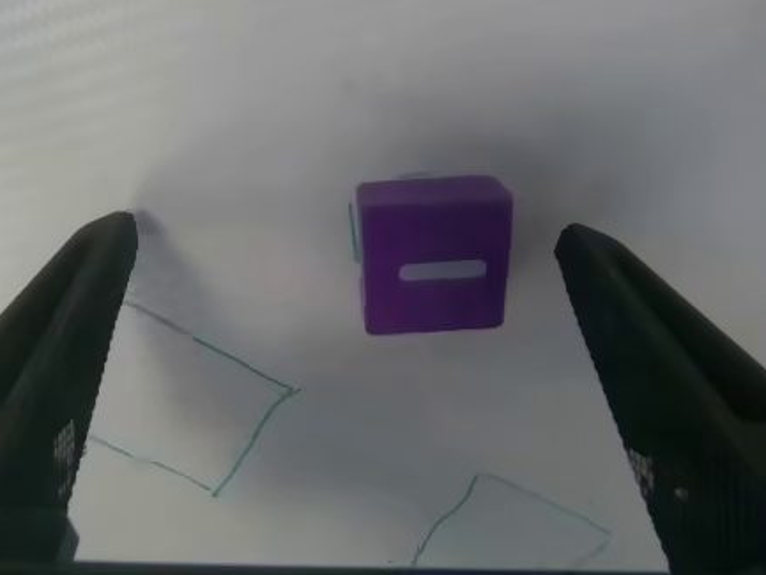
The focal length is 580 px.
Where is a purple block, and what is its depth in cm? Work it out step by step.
Pixel: (434, 220)
Edge pixels: (433, 179), (441, 330)
Size in pixels = sqrt((441 - 433)^2 + (330 - 179)^2) = 151 px
True size ≈ 3.1 cm
Depth = focal length * true size / size in pixels = 580 * 3.1 / 151 = 11.9 cm
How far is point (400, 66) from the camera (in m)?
0.114
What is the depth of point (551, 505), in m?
0.164
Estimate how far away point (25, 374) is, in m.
0.083
